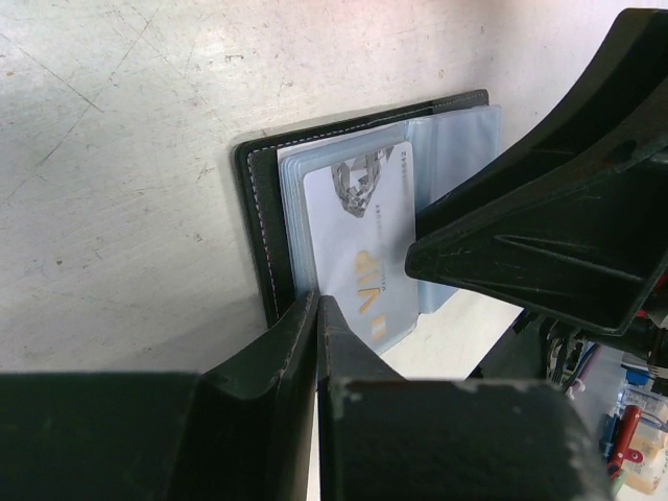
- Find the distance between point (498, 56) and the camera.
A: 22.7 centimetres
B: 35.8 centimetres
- A
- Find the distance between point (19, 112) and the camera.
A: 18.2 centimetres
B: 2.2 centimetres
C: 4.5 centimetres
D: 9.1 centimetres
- D
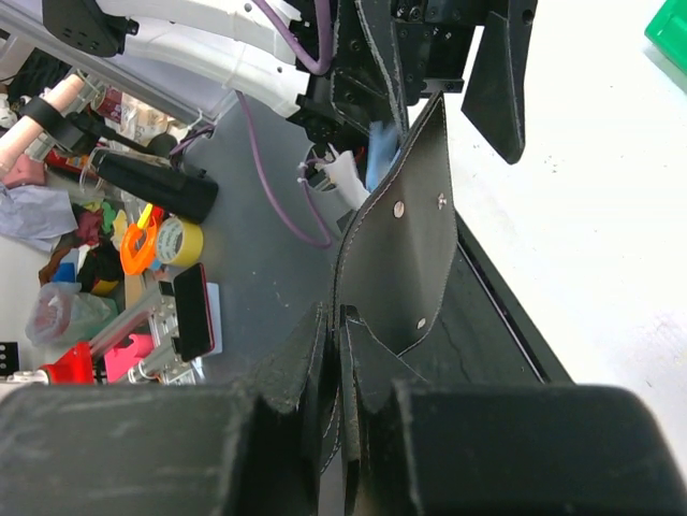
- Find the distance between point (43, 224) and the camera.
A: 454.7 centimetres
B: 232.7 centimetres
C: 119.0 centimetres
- B
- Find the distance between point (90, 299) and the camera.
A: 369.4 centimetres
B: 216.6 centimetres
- B
